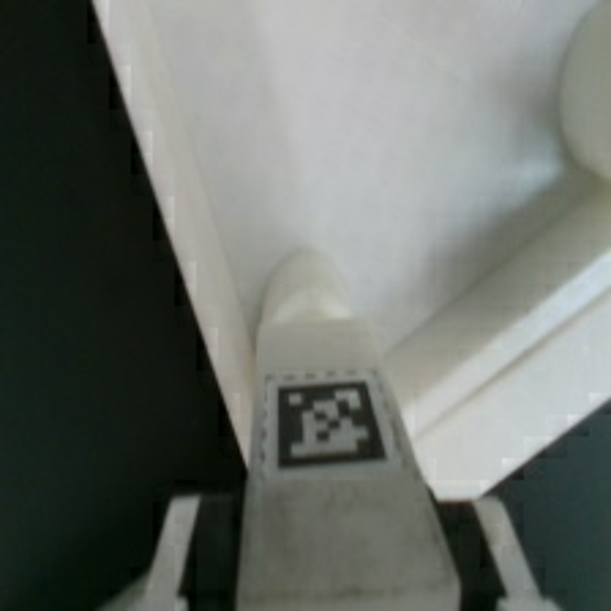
1. For this image, determine the depth of the surface at column 173, row 265.
A: 0.471 m B: 0.269 m C: 0.153 m D: 0.826 m
C
2. Could you estimate how far the surface at column 50, row 484 is from the camera?
A: 0.268 m B: 0.165 m
B
3. How far is the surface at column 312, row 148 from me, looking through this camera?
A: 0.042 m B: 0.149 m C: 0.079 m
B
4. How far is the surface at column 50, row 484 located from the surface at column 380, row 257?
A: 0.070 m B: 0.134 m
B
